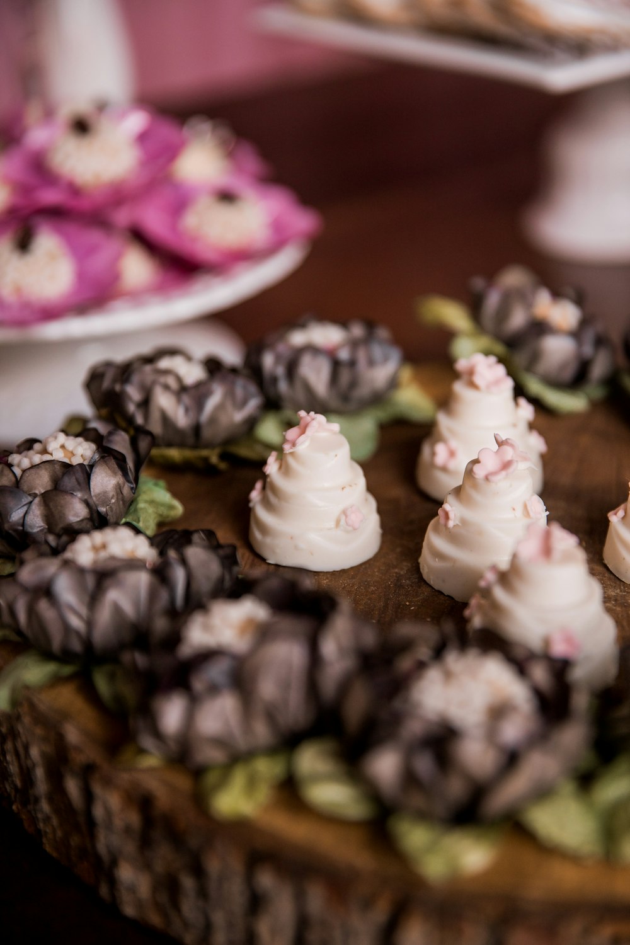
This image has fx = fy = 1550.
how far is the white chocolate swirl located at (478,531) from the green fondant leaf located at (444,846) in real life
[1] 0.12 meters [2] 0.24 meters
1
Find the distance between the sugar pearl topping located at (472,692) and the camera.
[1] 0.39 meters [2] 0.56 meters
1
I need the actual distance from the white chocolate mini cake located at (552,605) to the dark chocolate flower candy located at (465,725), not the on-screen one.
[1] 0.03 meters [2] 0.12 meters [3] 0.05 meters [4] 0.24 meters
3
